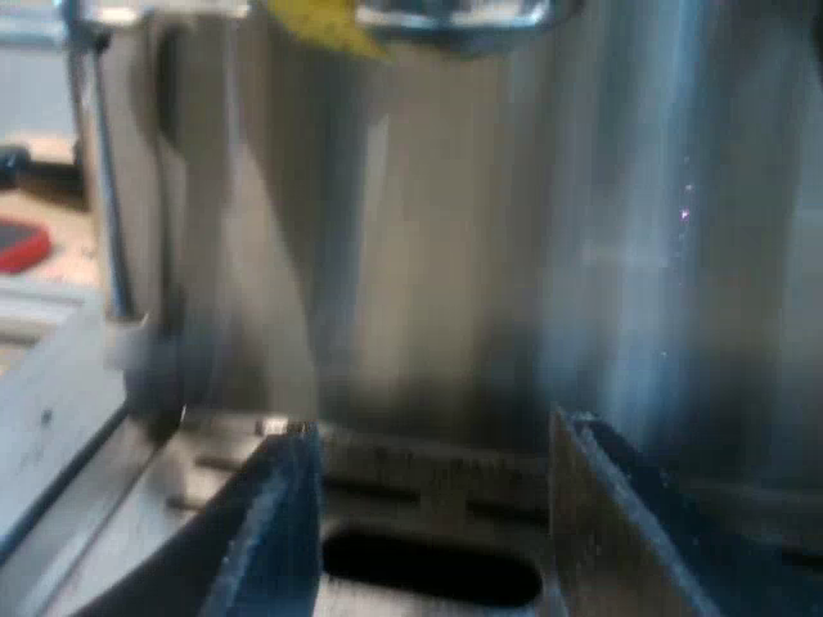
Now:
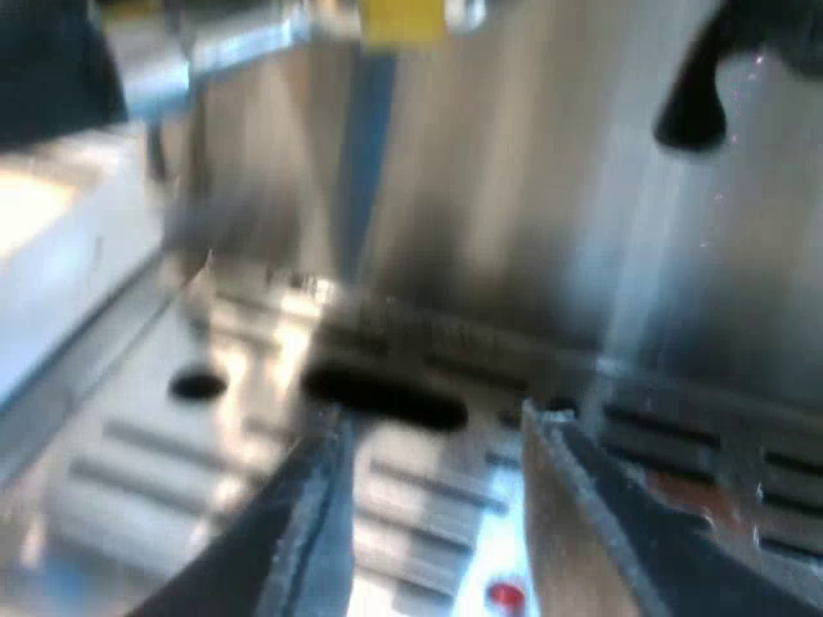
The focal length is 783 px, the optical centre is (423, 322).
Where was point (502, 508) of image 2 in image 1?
out of view
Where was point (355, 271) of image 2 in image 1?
[363, 410]
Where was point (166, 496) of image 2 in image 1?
out of view
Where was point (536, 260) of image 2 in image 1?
[587, 366]
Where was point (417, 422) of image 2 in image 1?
[475, 593]
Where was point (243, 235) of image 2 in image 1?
[222, 384]
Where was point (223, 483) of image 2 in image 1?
out of view
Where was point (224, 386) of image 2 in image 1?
hidden
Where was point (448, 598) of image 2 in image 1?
out of view
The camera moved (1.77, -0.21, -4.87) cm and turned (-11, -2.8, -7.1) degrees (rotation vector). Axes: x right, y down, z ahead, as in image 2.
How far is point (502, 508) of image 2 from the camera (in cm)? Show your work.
Same point in image 1: out of view, so can't triangulate
Depth ≈ 22.0 cm
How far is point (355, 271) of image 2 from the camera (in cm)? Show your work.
Same point in image 1: (363, 410)
Lens distortion: small
With the camera's turn undone = (363, 410) rotated by (11, 2.8, 7.1) degrees = (400, 254)
Parallax in x = 400 - 355 = 45 px
Pixels from centre = 400 - 423 = -23 px
Depth = (focal length * move right - pixels from centre * move ahead) / parallax = (783 * 1.77 - (-23) * (-4.87)) / 45 = (1385.91 - 112.01) / 45 = 1273.9 / 45 = 28.3 cm
